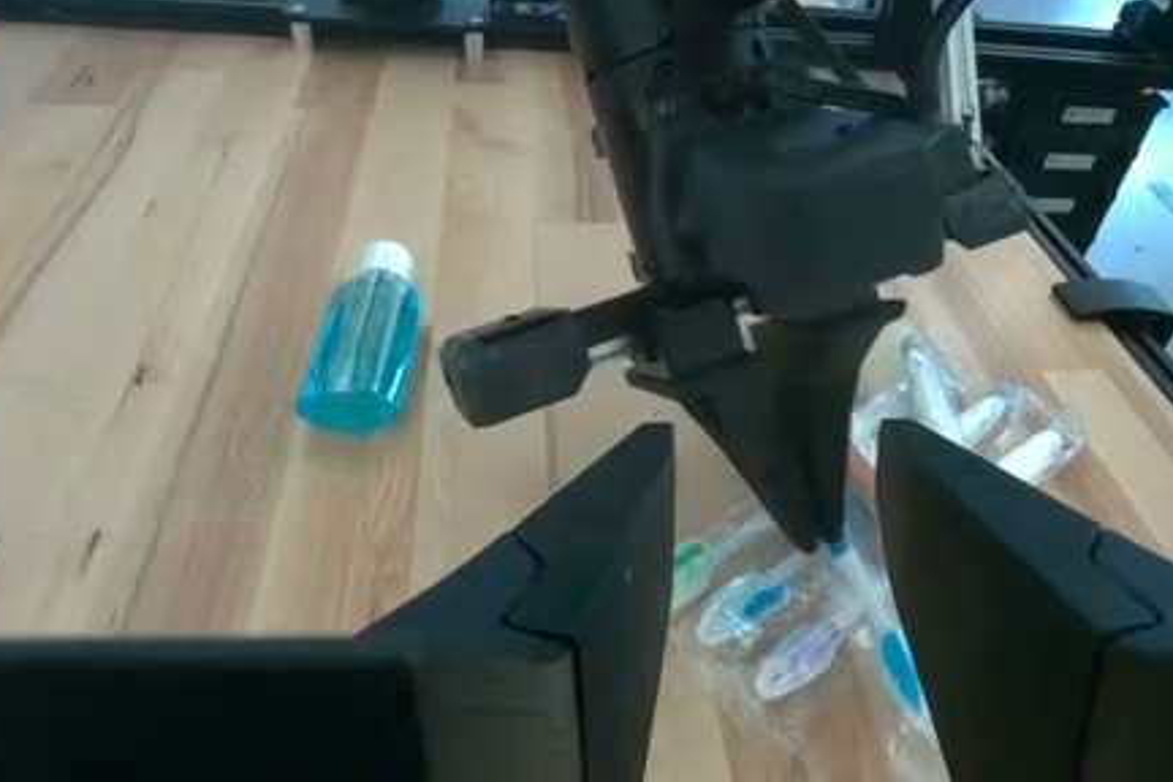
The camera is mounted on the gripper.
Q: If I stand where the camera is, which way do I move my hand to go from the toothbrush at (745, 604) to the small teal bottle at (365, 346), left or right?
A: left
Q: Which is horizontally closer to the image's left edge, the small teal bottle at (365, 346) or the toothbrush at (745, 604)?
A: the small teal bottle
